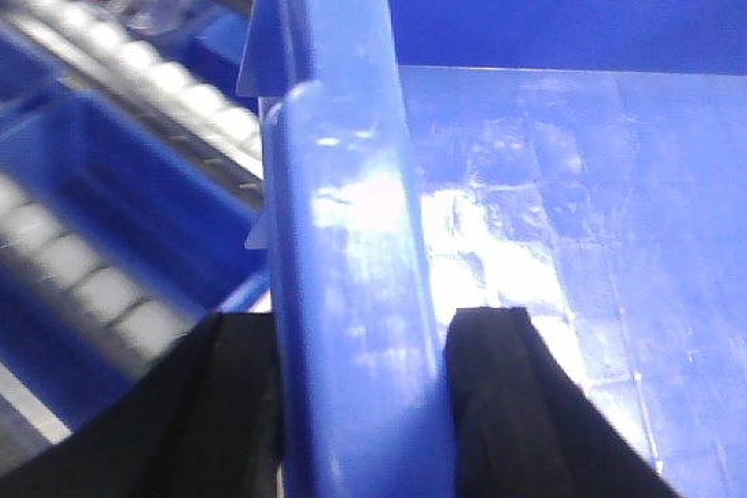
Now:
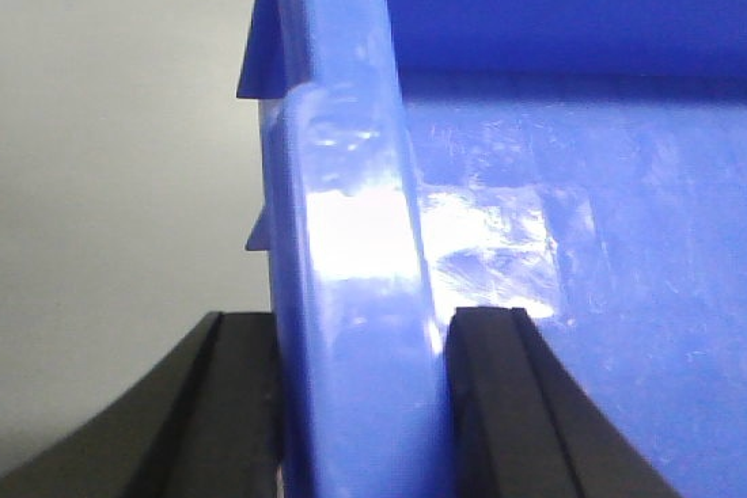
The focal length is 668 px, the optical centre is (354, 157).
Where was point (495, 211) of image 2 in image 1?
[495, 208]
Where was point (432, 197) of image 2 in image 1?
[432, 195]
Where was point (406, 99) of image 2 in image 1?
[406, 97]
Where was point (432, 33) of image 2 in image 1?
[433, 30]
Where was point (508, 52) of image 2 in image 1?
[510, 50]
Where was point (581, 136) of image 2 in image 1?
[583, 134]
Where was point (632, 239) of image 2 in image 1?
[634, 238]
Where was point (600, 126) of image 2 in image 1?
[602, 125]
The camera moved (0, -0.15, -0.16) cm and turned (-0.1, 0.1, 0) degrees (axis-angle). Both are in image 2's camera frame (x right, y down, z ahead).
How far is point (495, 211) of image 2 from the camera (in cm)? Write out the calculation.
Match in image 1: (495, 208)
Lens distortion: small
Corrected for the turn = (495, 208) rotated by (0.1, -0.1, 0) degrees = (494, 207)
Shift in y = 207 - 211 = -4 px, too small to triangulate
Estimated depth: about 31.5 cm
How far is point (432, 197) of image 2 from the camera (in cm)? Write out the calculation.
Match in image 1: (432, 195)
Lens distortion: small
Corrected for the turn = (432, 195) rotated by (0.1, -0.1, 0) degrees = (431, 194)
Shift in y = 194 - 197 = -3 px, too small to triangulate
Estimated depth: about 33.6 cm
